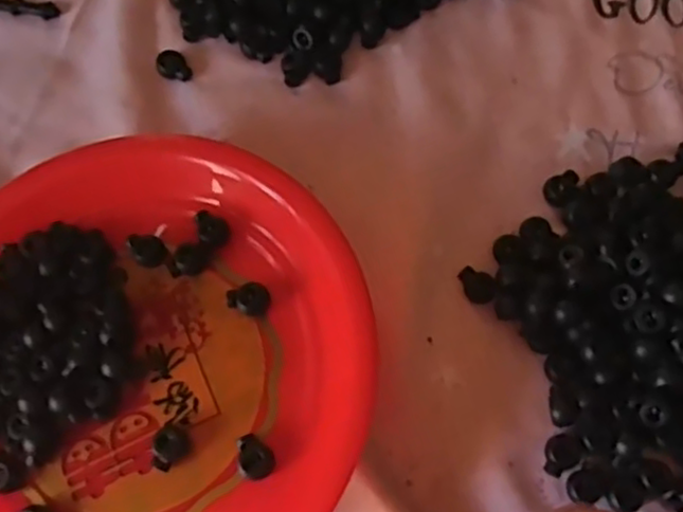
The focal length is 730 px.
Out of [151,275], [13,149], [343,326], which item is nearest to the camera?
[343,326]

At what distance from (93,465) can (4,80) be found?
25.8 centimetres

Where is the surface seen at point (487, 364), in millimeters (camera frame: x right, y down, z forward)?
(82, 61, 399)

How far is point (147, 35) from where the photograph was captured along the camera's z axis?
47.9 cm

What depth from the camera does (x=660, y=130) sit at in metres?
0.44

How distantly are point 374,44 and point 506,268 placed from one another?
0.17 metres

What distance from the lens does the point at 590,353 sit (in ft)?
1.23

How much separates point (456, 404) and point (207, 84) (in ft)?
0.82

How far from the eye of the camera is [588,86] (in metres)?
0.45

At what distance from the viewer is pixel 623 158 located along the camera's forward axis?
429 millimetres

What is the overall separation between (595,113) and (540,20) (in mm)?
73

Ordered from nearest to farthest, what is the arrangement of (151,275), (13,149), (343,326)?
(343,326) < (151,275) < (13,149)

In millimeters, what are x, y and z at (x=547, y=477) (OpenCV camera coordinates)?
(109, 117, 375)

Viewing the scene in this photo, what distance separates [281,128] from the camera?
1.467ft

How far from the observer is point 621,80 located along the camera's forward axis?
447 millimetres

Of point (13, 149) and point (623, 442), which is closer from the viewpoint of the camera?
point (623, 442)

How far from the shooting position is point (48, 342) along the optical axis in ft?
1.27

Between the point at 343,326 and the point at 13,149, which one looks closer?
the point at 343,326

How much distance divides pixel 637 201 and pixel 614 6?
138 millimetres

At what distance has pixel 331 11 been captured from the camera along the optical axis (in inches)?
18.09

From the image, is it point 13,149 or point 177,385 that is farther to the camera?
point 13,149

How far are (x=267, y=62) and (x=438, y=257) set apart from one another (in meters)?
0.17

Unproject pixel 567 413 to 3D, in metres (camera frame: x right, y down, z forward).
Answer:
(0.119, 0.083, 0.377)
